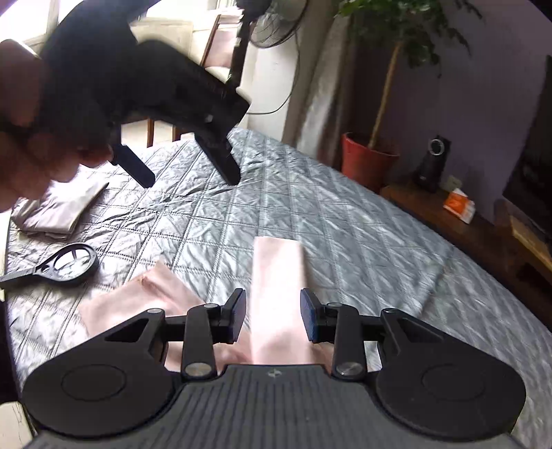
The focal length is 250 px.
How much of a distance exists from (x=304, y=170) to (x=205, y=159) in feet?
0.571

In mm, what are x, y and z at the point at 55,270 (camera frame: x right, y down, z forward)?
(-222, 38, 187)

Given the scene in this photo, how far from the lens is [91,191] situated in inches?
11.48

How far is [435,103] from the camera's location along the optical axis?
960 mm

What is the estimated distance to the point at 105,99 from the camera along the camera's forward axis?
101 millimetres

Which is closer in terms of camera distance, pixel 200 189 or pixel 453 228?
pixel 200 189

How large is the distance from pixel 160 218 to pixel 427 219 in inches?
33.56

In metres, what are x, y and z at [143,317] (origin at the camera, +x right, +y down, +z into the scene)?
(-0.046, 0.030, 0.078)

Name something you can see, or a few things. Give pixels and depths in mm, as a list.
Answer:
- folded pale garment [58, 210]: 248 mm

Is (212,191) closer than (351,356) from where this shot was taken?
No

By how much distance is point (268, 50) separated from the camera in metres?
0.976

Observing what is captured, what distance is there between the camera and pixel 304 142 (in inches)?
46.58

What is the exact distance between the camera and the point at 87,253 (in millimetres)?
217

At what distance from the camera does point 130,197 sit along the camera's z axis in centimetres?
29.8

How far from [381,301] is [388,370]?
0.718 ft

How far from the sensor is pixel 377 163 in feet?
3.129

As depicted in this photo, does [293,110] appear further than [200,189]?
Yes

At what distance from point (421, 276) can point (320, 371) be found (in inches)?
11.75
